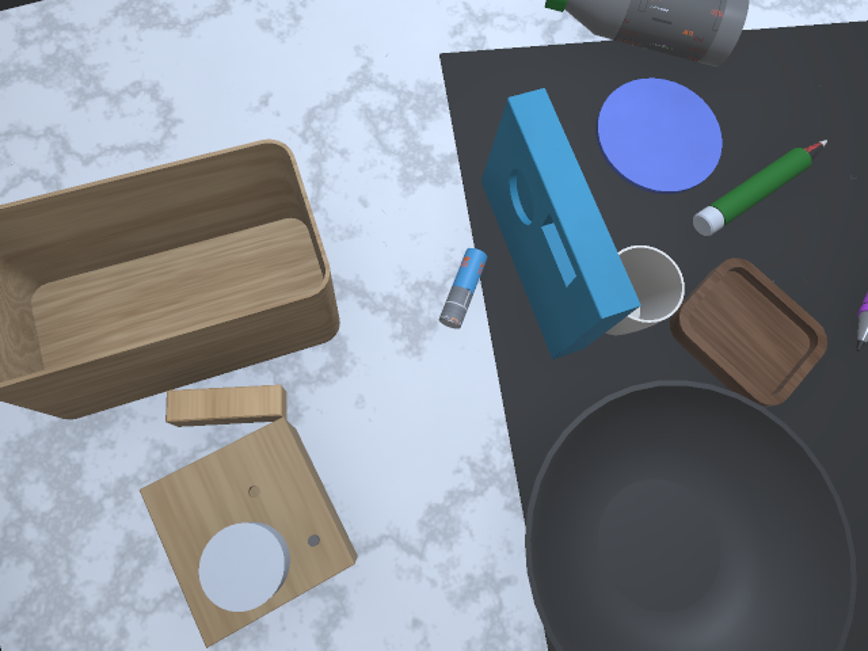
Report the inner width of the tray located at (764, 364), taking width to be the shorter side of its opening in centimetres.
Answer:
Roughly 5.7 centimetres
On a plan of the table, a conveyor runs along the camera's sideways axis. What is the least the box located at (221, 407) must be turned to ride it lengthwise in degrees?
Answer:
Roughly 4°
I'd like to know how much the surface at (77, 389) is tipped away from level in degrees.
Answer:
Roughly 90°
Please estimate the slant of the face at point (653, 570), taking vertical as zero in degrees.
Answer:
Roughly 90°
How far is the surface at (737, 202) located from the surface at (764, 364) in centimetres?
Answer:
Roughly 10.6 centimetres
